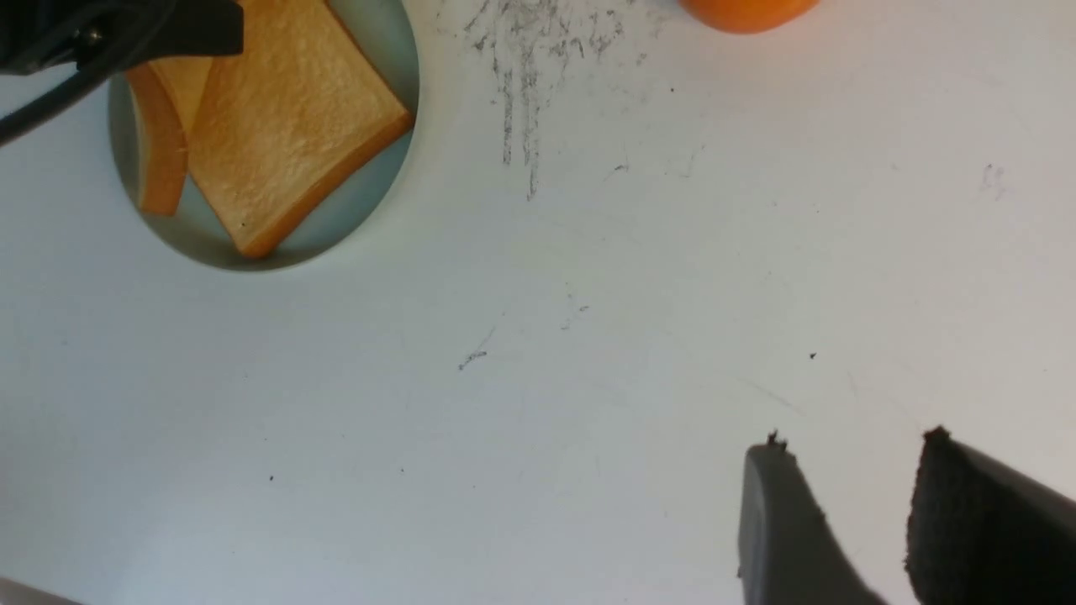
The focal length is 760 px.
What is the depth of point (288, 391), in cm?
41.4
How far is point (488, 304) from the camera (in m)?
0.39
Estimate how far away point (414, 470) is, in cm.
39.4
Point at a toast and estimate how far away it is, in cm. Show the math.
Position in the image: (304, 114)
Edges: (195, 180), (353, 40)
Span in the image = √((353 - 195)² + (180 - 40)²) = 211 px
True span ≈ 11.0 cm
Distance from the camera = focal length × true span / span in the image = 760 × 11.0 / 211 = 39.6 cm
